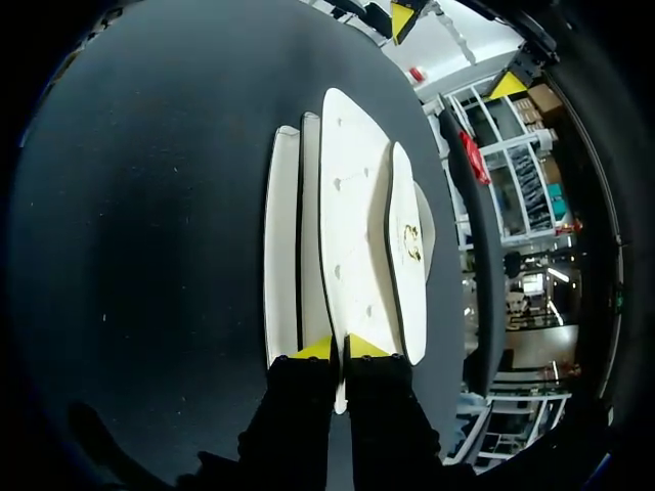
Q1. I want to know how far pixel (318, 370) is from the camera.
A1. 7.2 centimeters

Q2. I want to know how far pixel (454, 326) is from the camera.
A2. 36.1 centimeters

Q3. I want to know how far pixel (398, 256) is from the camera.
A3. 13.4 centimeters

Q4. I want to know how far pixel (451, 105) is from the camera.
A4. 256.5 centimeters

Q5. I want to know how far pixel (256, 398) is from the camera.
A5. 11.6 centimeters

